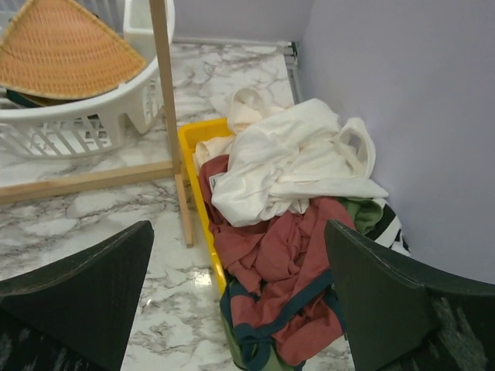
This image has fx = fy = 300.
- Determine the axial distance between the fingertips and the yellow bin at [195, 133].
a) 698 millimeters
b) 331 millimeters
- b)
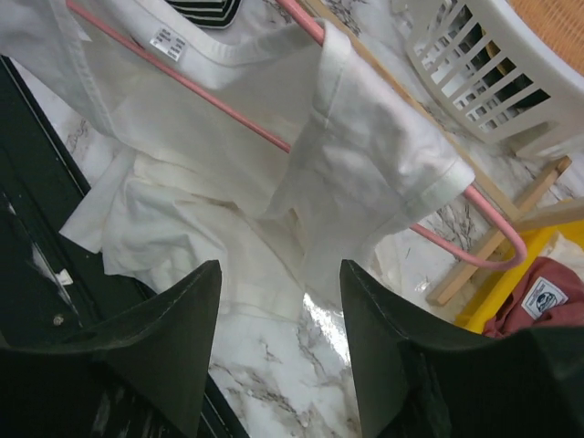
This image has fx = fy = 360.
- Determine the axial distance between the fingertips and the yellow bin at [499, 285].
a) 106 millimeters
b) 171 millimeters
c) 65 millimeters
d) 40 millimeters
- a)
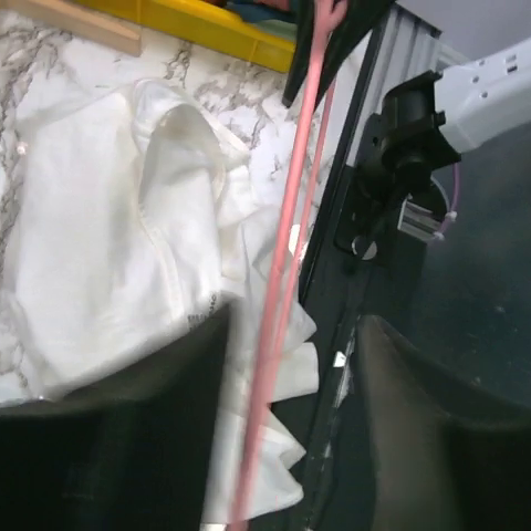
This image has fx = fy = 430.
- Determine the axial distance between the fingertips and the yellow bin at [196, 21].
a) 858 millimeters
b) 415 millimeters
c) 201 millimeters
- b)
